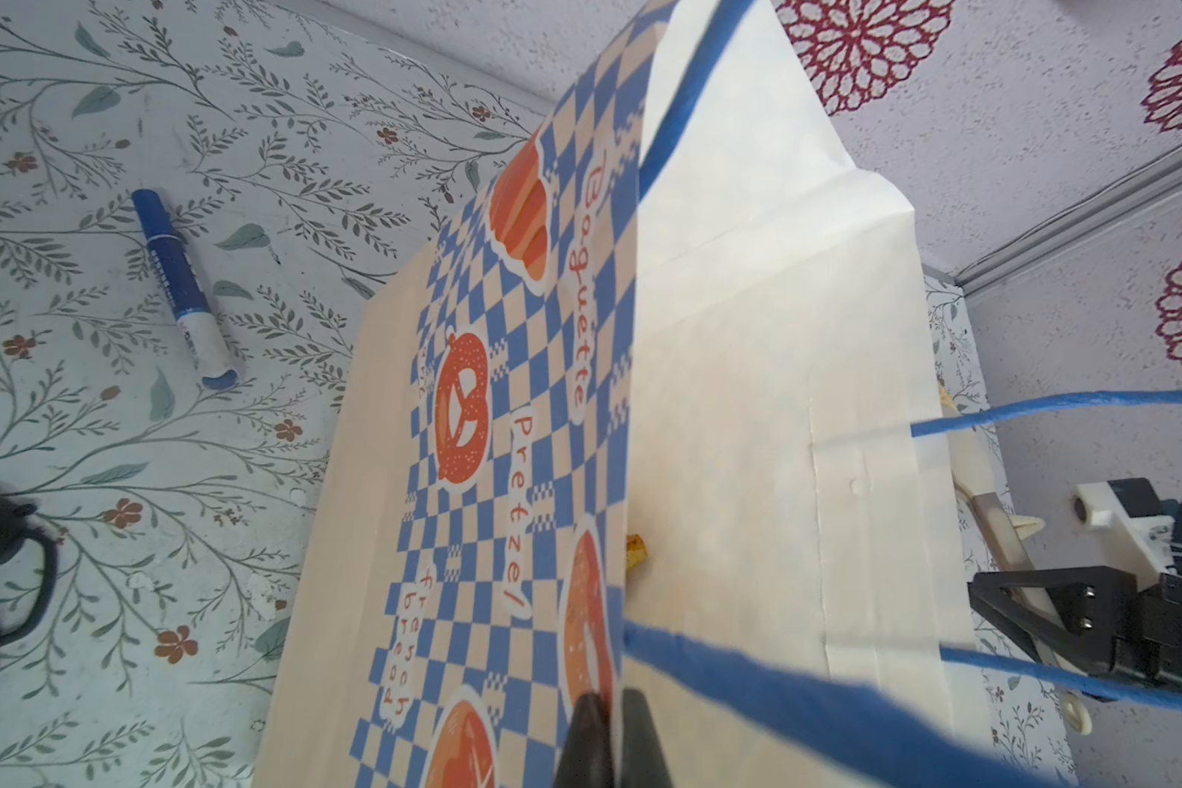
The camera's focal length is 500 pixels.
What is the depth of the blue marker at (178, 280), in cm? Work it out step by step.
Actual size: about 13.5 cm
Edges: (139, 190), (225, 388)
Apparent size = sqrt((225 - 139)^2 + (388 - 190)^2) = 216 px
Distance = focal length * actual size / apparent size = 500 * 13.5 / 216 = 31.2 cm
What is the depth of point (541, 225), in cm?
14.4
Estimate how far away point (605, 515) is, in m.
0.10
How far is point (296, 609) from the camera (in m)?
0.26
